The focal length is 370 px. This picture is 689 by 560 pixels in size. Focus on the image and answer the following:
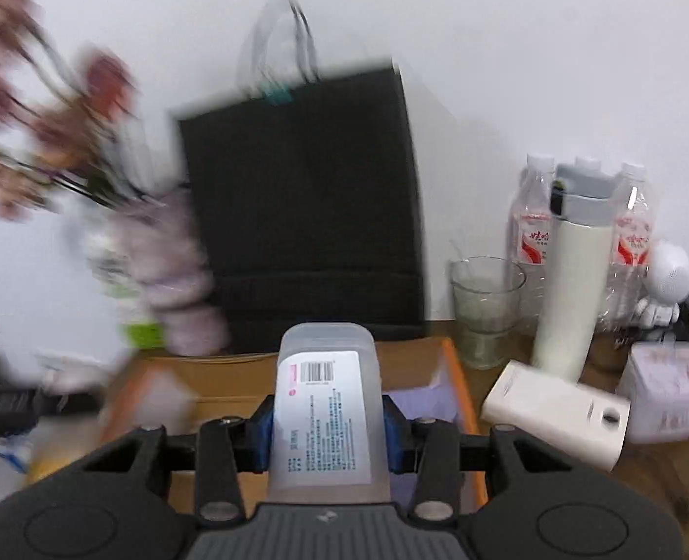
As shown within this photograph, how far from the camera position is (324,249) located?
378 mm

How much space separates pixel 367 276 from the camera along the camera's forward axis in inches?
14.85

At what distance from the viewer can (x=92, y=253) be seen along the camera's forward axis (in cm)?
46.6

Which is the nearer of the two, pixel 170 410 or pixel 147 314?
pixel 170 410

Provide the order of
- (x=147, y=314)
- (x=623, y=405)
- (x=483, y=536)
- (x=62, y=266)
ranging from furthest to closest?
1. (x=62, y=266)
2. (x=147, y=314)
3. (x=623, y=405)
4. (x=483, y=536)

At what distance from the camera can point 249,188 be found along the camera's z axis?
0.368 meters

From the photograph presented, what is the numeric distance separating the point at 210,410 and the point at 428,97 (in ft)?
1.453

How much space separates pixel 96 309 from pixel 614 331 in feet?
3.213

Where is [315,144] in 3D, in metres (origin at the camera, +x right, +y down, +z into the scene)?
(-0.027, -0.130, 0.331)

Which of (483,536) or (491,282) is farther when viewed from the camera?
(491,282)

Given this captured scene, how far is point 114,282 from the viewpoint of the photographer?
1.600 ft

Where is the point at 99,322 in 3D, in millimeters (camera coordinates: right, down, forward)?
(-576, 87, 717)

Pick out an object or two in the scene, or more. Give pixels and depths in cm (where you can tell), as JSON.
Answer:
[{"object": "glass cup", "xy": [487, 307]}, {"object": "white thermos", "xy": [573, 268], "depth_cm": 28.0}, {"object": "tin", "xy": [671, 390]}, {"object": "black paper bag", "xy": [303, 209], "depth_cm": 36.4}, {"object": "barcode label", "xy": [325, 405], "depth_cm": 11.3}, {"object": "power bank", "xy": [556, 417], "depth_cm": 27.8}]

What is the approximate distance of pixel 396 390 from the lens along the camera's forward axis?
0.355 metres

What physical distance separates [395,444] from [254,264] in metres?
0.339

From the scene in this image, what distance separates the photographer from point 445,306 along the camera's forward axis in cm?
48.9

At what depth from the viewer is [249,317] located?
0.441 m

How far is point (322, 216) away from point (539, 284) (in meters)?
0.253
